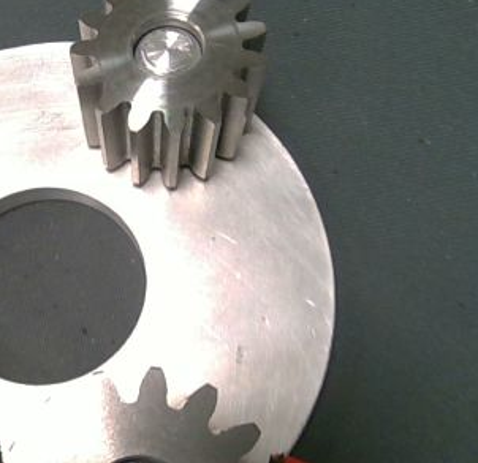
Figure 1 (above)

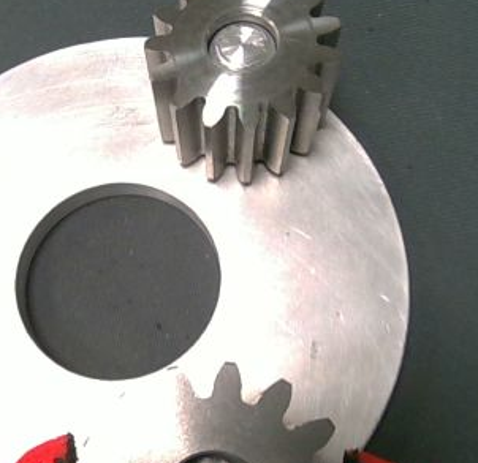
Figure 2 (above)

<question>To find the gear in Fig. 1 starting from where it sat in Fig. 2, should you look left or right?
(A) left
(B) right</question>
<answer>(A)</answer>
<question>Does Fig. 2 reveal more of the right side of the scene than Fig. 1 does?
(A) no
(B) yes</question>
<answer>(A)</answer>
